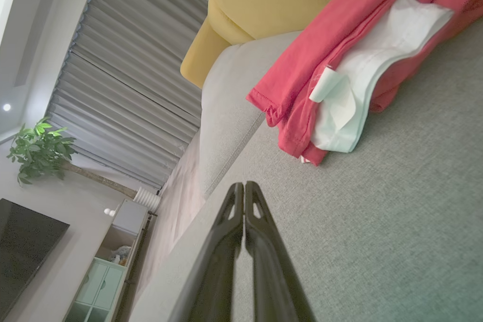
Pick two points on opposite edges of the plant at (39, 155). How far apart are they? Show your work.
True size ≈ 74.8 cm
Endpoints: (25, 184), (53, 129)
Size in the image = √((53 - 25)² + (184 - 129)²) = 62 px
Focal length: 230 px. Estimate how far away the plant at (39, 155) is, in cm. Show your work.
Depth = focal length × true size / size in the image = 230 × 74.8 / 62 = 277.5 cm
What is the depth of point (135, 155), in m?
3.827
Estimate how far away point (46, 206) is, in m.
2.650
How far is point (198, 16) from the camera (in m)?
3.123
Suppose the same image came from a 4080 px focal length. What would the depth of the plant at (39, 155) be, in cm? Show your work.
Depth = focal length × true size / size in the image = 4080 × 74.8 / 62 = 4922.3 cm
